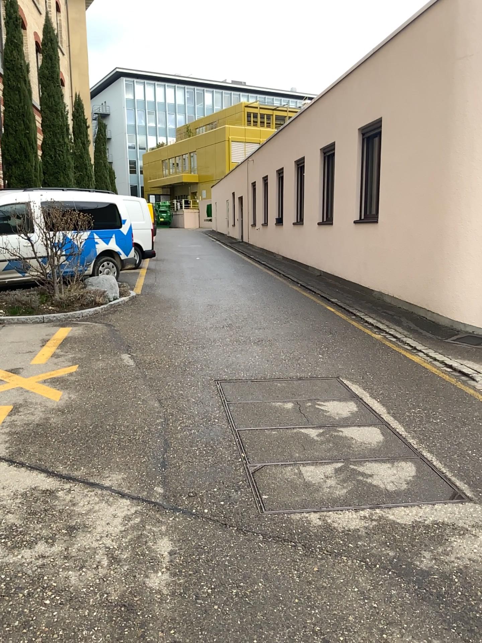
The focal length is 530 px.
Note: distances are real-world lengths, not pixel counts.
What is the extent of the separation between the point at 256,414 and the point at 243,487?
115 centimetres

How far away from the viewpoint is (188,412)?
165 inches

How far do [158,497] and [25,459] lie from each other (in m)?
0.97

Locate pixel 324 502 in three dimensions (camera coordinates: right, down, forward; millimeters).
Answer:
(460, 1029, 2930)

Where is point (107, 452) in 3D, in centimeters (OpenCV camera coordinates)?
(-85, 89, 345)

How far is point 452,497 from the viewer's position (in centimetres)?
301

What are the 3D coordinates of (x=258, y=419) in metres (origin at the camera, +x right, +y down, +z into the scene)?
(0.14, 0.80, 4.09)

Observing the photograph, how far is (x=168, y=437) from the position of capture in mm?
3721

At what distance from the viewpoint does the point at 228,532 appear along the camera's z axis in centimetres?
262

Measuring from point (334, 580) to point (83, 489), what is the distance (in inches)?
57.2

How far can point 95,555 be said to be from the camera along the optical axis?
241 cm

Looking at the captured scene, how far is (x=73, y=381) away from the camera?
15.6 ft

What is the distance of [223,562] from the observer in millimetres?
2385

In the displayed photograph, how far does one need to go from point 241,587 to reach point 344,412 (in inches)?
87.3

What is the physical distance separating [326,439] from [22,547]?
2.07 m

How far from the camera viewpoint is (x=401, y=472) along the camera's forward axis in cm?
329

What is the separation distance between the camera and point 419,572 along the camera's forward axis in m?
2.36
